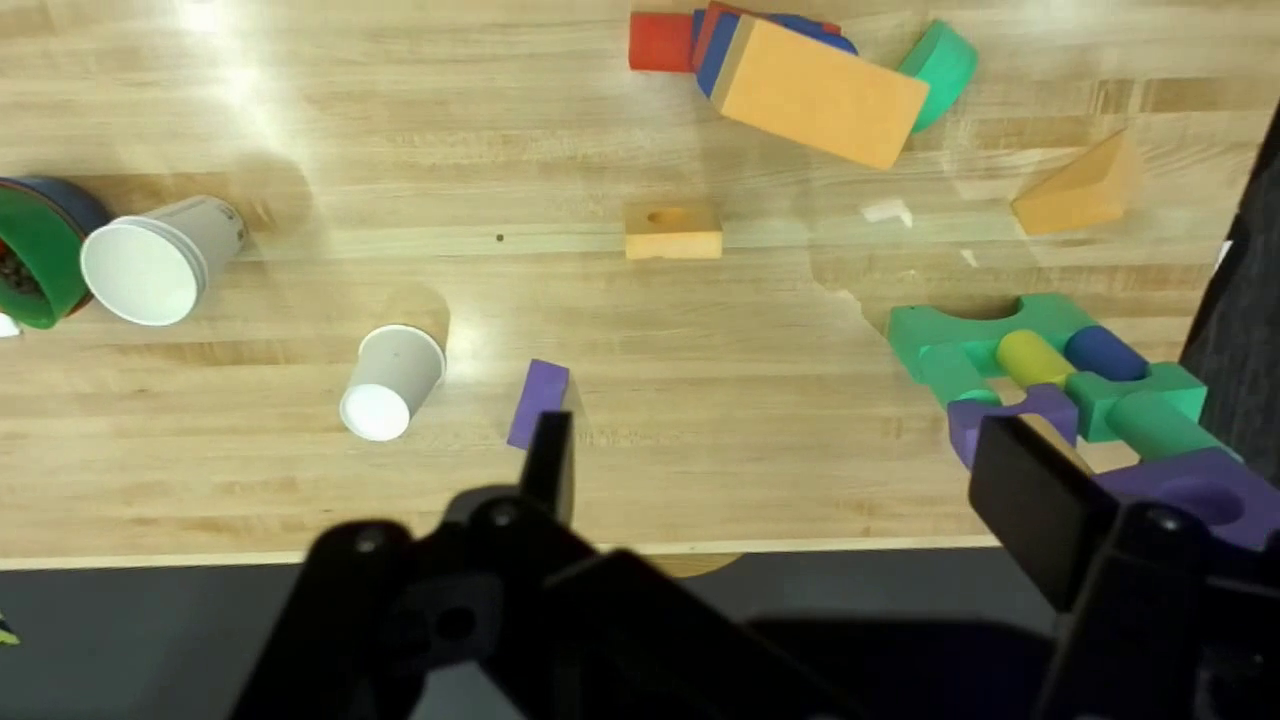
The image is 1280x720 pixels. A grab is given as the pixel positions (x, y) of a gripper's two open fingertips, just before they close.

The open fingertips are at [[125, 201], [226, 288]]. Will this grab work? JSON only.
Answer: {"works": true}

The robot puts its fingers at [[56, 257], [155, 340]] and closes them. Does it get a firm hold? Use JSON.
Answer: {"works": false, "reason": "misses"}

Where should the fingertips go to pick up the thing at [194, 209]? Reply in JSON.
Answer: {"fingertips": [[113, 214], [206, 305]]}

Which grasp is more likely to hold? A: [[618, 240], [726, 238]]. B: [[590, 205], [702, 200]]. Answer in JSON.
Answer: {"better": "A", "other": "slips"}

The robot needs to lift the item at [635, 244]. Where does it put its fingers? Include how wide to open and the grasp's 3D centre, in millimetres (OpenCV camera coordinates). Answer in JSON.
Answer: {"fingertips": [[619, 243], [727, 218]], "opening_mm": 89, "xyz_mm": [26, -104, 590]}

